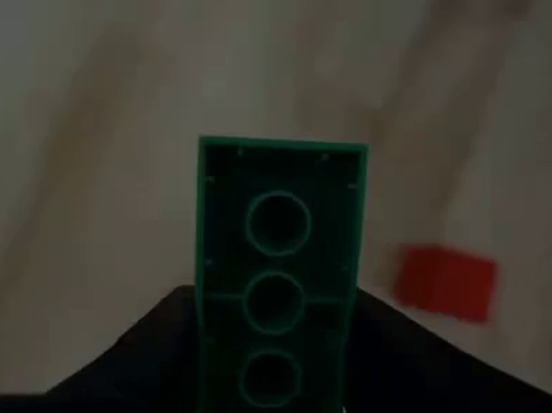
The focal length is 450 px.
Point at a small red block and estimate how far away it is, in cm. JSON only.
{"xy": [445, 276], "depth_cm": 19.1}
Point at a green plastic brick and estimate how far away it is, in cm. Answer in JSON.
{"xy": [279, 186], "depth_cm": 8.7}
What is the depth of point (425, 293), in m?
0.199
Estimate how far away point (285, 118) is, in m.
0.212
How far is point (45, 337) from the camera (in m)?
0.197
